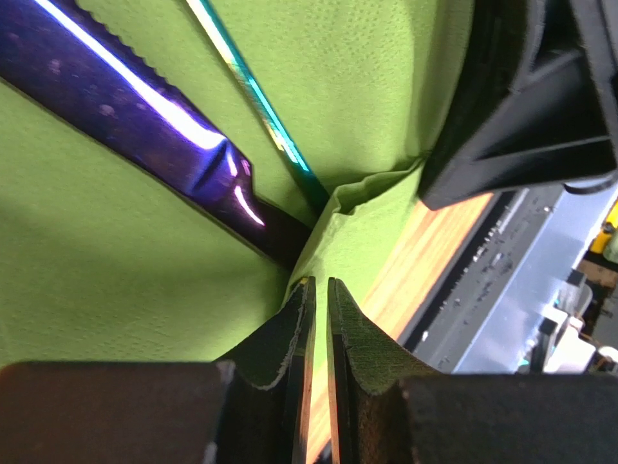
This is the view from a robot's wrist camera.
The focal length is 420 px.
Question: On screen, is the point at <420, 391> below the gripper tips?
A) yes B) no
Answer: A)

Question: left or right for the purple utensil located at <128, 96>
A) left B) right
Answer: A)

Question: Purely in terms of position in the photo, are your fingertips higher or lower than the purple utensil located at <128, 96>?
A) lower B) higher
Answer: A)

